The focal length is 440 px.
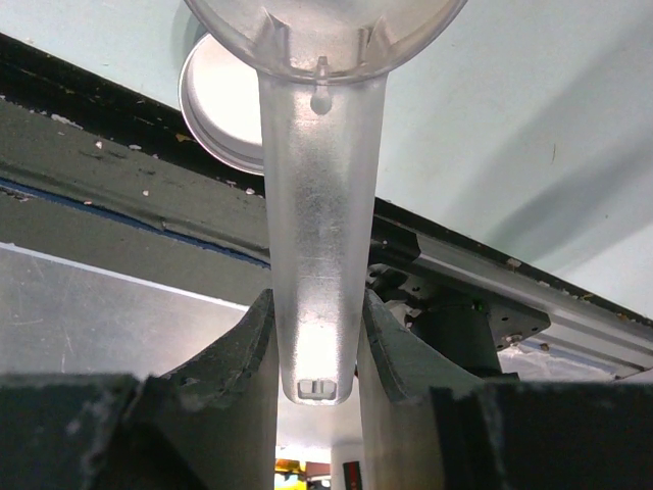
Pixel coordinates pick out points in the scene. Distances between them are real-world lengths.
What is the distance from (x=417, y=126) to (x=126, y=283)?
0.238 metres

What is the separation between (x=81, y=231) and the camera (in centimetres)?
27.7

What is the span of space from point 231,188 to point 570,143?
0.194m

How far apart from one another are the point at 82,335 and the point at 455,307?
12.76 inches

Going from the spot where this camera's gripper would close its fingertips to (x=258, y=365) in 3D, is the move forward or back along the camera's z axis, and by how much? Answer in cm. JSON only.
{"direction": "back", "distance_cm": 6.5}

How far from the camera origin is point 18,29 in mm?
183

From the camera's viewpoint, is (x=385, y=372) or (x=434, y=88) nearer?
(x=385, y=372)

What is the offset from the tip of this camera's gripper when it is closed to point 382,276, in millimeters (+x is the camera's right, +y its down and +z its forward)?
(43, 5, 177)

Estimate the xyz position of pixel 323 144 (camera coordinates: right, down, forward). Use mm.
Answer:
(-1, -19, 85)

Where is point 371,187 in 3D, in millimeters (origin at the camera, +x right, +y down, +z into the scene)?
(10, -12, 95)

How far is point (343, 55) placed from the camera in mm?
75

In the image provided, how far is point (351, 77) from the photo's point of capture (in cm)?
7.7

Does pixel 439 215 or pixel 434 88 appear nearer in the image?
pixel 434 88

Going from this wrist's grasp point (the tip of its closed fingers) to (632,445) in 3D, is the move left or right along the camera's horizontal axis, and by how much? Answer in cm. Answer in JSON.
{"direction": "right", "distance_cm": 2.4}

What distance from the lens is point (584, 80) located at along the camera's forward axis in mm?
214

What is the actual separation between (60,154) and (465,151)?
22.1 cm

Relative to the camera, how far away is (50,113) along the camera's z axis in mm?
215

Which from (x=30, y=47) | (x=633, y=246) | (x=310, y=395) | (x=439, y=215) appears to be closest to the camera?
(x=310, y=395)

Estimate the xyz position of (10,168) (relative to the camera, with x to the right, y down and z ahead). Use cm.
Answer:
(-17.5, -4.2, 23.9)

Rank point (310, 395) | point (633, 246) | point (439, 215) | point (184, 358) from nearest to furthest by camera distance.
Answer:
point (310, 395)
point (439, 215)
point (633, 246)
point (184, 358)

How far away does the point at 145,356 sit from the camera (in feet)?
1.398

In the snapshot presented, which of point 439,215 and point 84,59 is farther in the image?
point 439,215

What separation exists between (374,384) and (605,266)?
33.1 cm

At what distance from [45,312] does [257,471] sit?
0.350m

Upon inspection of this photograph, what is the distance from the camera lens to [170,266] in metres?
0.310

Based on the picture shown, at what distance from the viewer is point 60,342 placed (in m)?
0.396

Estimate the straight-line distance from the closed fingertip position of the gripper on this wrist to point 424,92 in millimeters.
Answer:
125
